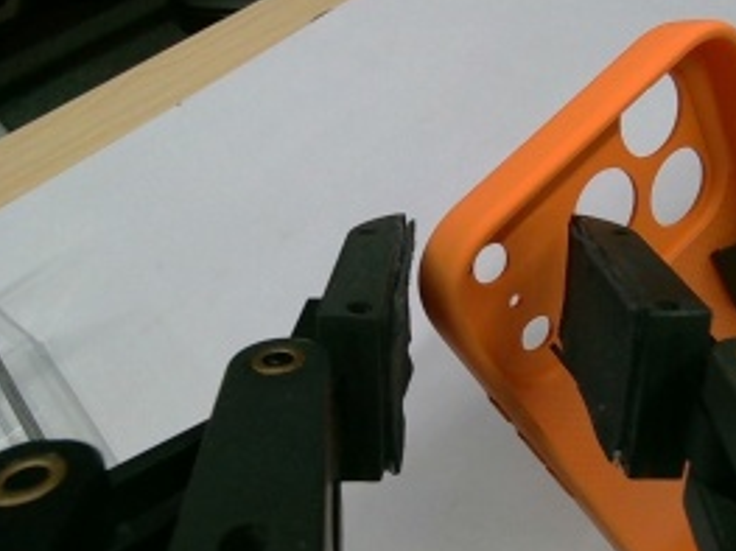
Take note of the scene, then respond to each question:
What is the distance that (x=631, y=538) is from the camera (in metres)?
0.137

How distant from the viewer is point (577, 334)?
0.091 metres

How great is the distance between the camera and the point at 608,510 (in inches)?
5.14

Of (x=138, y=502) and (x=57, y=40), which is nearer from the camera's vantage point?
(x=138, y=502)

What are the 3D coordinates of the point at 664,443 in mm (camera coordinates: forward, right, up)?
(76, 39, -22)

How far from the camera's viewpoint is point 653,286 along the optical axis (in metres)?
0.076

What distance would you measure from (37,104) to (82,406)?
1.516 meters

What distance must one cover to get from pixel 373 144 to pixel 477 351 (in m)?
0.265

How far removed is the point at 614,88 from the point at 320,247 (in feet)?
0.734

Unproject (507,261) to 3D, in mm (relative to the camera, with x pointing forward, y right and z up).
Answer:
(100, 24, 2)

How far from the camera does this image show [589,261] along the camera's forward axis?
86 mm

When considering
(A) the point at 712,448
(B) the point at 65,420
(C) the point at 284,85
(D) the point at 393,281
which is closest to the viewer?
(A) the point at 712,448

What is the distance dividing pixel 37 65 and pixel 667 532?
6.158 ft

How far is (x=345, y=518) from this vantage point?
22.6 centimetres

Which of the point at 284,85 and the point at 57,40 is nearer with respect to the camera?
the point at 284,85

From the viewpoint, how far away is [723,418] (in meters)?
0.064

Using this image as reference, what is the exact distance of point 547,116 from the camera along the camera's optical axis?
34.4 cm

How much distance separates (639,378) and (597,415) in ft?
0.046

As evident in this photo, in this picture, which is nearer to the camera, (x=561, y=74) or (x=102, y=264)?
(x=102, y=264)

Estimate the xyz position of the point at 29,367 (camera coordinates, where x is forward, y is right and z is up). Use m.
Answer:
(0.289, -0.148, -0.041)

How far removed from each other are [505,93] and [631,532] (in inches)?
11.22

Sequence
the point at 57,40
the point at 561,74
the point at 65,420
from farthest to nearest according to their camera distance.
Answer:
1. the point at 57,40
2. the point at 561,74
3. the point at 65,420

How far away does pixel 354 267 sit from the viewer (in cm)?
9.1
